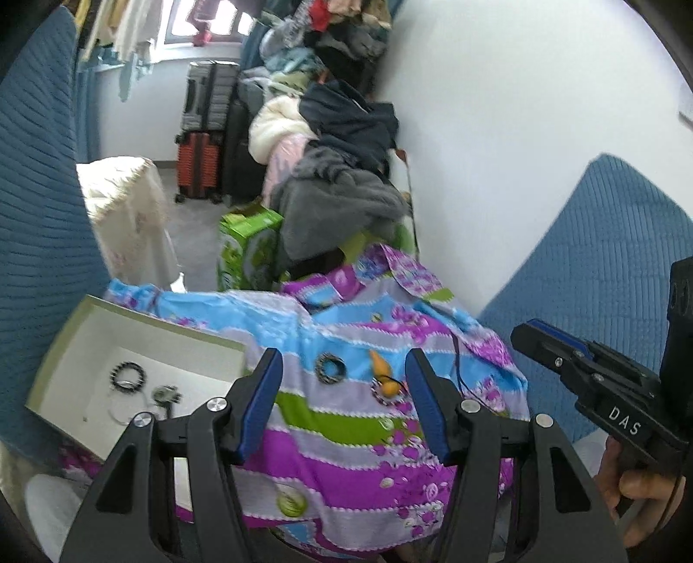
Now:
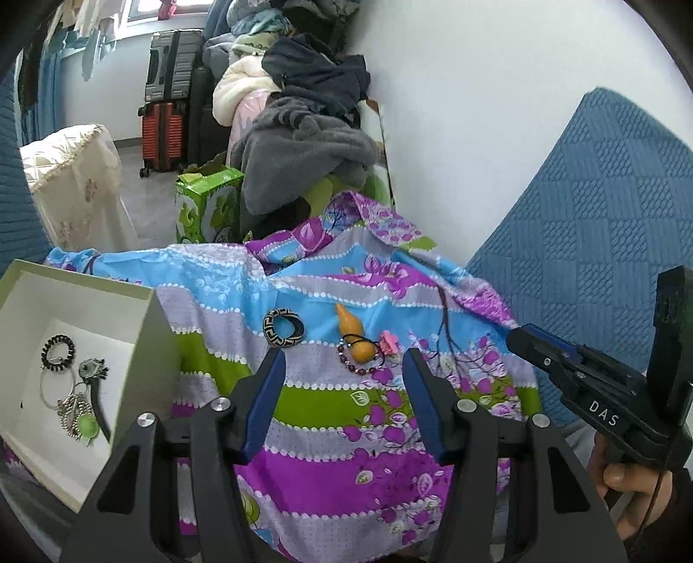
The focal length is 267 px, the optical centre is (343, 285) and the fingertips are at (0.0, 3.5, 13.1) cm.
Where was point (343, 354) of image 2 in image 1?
[375, 390]
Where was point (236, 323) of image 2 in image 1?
[294, 364]
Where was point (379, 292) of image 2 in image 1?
[404, 340]
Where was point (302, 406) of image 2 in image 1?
[343, 428]
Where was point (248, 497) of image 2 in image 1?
[301, 494]
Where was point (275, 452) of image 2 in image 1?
[324, 461]
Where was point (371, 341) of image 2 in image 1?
[397, 380]
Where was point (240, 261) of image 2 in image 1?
[293, 311]
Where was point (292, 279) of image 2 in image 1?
[335, 328]
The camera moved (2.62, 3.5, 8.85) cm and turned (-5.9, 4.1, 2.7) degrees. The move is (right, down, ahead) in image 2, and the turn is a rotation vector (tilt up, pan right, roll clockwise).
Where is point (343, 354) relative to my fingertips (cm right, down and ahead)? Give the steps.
Match in image 1: (375, 390)
Lens distortion: too large to triangulate
Estimated depth ≈ 30.7 cm
Right of the camera ≈ 0.1 cm
Down from the camera ≈ 8.2 cm
From the fingertips = (right, down, depth) − fingertips = (0.1, 8.2, 30.7) − (0.0, 3.5, 13.1) = (0.1, 4.7, 17.6) cm
Is that point where the fingertips would close? no
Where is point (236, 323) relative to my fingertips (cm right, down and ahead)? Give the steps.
Match in image 1: (294, 364)
Lens distortion: too large to triangulate
Estimated depth ≈ 27.0 cm
Right of the camera ≈ -11.5 cm
Down from the camera ≈ 4.1 cm
From the fingertips = (right, down, depth) − fingertips = (-11.5, 4.1, 27.0) − (0.0, 3.5, 13.1) = (-11.5, 0.6, 13.9) cm
Is that point where the fingertips would close? no
